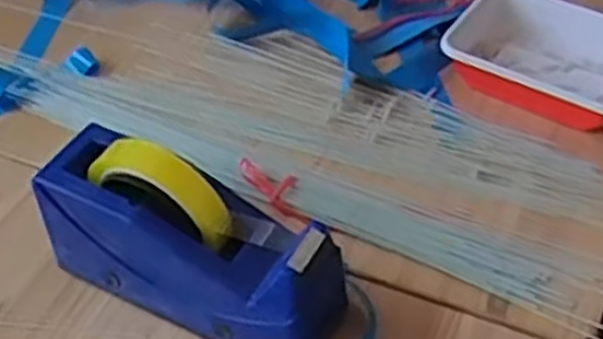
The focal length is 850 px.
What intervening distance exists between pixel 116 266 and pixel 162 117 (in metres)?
0.189

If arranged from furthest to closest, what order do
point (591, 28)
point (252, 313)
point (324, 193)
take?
point (591, 28) > point (324, 193) > point (252, 313)

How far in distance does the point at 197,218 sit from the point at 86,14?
0.376m

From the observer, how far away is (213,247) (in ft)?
1.780

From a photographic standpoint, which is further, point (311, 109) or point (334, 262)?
point (311, 109)

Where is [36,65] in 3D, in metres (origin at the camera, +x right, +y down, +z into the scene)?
(-0.238, -0.094, 0.776)

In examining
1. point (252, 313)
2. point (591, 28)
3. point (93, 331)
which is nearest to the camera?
point (252, 313)

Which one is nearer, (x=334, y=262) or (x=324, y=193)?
(x=334, y=262)

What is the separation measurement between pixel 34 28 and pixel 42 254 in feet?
0.942

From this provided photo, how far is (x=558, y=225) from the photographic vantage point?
63.0 cm

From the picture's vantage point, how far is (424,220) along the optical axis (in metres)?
0.641

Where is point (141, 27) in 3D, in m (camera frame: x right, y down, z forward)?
(-0.153, -0.136, 0.822)

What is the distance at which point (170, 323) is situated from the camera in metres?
0.590

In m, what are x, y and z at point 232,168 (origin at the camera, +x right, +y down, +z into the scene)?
(-0.055, -0.001, 0.680)

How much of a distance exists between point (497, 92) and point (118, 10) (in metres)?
0.379

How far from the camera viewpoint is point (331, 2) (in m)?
0.845

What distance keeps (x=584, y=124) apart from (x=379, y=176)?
17.5 cm

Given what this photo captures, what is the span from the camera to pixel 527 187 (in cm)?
65.9

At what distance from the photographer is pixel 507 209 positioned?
0.647 m

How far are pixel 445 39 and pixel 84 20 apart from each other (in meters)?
0.349

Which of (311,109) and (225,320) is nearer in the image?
(225,320)

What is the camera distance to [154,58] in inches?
31.01

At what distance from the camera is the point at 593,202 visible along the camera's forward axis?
642 mm
